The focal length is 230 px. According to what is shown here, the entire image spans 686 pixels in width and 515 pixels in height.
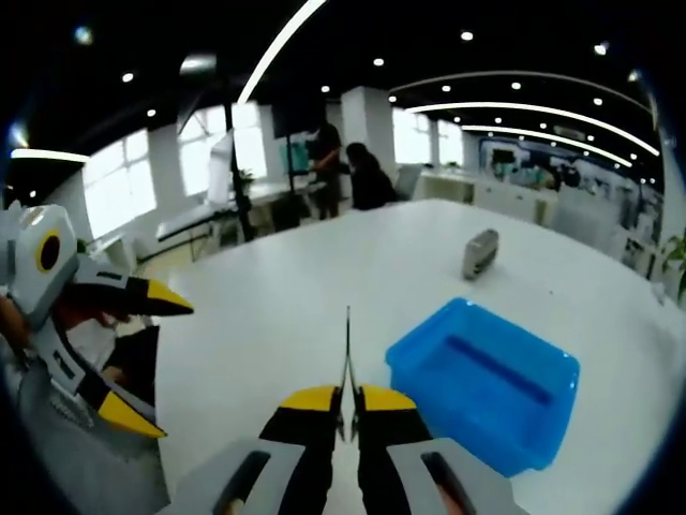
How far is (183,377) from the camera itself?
20.8 cm

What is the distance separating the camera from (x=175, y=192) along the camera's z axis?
2.92 metres

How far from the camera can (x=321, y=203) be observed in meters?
2.36

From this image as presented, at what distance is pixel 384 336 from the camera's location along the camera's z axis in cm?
26.8

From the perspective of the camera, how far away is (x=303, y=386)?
0.21m

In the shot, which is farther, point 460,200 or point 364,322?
point 460,200

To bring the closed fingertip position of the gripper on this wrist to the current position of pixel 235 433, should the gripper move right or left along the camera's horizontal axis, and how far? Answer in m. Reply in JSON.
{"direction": "left", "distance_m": 0.108}

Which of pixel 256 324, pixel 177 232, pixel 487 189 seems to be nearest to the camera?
pixel 256 324

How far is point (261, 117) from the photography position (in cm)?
312.7

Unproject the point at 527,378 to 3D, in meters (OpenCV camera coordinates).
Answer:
(0.194, 0.113, 0.165)

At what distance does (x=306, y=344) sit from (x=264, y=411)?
100mm

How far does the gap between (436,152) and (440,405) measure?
592.9cm

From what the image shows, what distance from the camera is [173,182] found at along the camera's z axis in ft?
9.32

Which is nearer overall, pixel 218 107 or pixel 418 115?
pixel 218 107

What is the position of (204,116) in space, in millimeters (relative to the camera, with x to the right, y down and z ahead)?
(-2435, -2683, 2623)

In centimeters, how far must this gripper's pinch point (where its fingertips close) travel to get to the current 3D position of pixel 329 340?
14.7

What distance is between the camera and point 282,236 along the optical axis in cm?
64.7

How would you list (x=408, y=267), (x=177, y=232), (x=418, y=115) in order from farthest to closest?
(x=418, y=115), (x=177, y=232), (x=408, y=267)

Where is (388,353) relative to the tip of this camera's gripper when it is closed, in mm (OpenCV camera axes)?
(31, 5, 53)

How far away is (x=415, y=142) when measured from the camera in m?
4.41

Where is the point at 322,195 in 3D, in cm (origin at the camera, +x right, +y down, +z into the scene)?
(-25.9, -82.6, 233.1)

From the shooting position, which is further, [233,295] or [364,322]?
[233,295]

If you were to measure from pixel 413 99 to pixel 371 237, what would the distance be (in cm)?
479.4

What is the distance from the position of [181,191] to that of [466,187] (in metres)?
4.61

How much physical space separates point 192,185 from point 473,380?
430.1 cm

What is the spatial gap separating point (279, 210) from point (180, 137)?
257.9cm

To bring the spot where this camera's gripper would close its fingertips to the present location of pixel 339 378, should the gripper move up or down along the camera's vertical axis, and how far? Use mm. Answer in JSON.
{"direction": "down", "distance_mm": 48}
